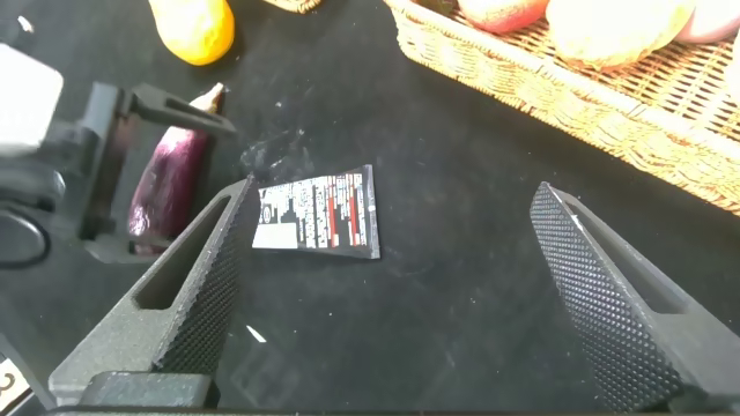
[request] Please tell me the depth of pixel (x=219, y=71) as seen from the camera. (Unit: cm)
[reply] Roughly 38.0 cm from the viewpoint.
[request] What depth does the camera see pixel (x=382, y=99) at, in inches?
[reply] It's roughly 12.6 in from the lens.
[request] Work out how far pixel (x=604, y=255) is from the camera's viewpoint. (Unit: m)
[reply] Close to 0.092 m.
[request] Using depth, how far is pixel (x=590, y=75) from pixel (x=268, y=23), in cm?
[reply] 29.2 cm
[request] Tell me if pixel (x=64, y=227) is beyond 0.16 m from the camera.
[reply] yes
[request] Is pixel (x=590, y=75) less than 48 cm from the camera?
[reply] yes
